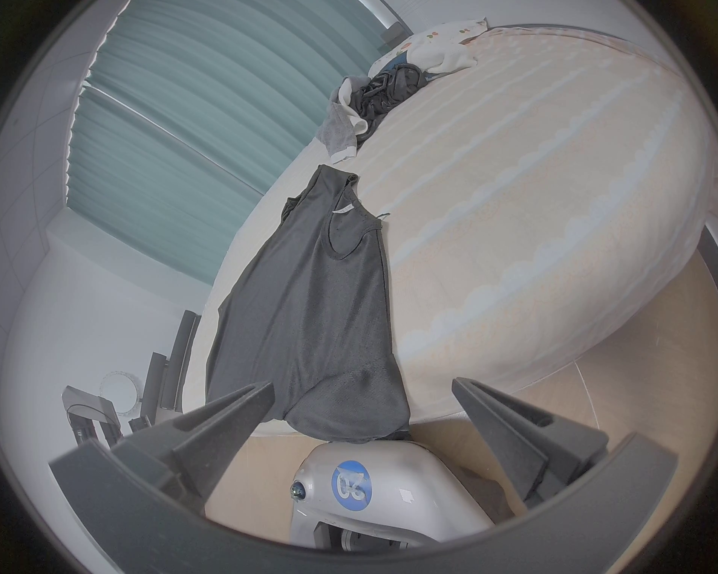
The surface at (400, 408) appears at a camera distance of 13.4 centimeters.
The direct distance between the surface at (510, 323) and the surface at (400, 408) works out to 10.0 centimeters.
The segment joining the surface at (383, 208) and the surface at (374, 420) has a length of 22.4 centimeters.
